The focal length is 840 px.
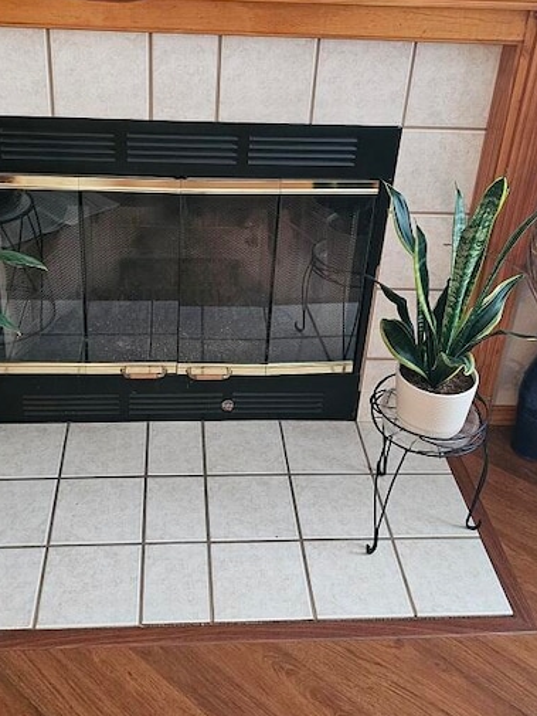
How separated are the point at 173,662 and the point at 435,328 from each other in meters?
0.86

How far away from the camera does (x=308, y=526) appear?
2.00 metres

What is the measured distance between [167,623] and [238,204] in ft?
3.10

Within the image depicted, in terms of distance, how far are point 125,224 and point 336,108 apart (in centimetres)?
57

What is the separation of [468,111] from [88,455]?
123 cm

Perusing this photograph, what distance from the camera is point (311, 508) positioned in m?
2.04

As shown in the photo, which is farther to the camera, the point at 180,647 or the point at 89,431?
the point at 89,431

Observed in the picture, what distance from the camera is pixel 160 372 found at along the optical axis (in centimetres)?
219

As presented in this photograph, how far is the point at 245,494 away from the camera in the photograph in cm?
206

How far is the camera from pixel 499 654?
178 cm

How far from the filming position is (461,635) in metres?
1.81

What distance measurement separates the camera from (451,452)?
1824 mm

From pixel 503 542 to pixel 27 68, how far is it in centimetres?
151

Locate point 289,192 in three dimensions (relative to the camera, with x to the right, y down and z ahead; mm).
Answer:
(49, -388, 1952)

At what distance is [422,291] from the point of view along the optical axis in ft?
5.75

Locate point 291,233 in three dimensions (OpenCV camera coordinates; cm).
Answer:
(6, -31, 205)

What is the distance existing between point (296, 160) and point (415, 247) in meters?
0.38

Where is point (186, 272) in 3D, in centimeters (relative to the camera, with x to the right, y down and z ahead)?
(-21, -21, 210)

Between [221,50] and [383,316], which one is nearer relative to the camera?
[221,50]

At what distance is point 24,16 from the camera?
1650 millimetres

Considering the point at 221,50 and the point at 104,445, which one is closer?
the point at 221,50
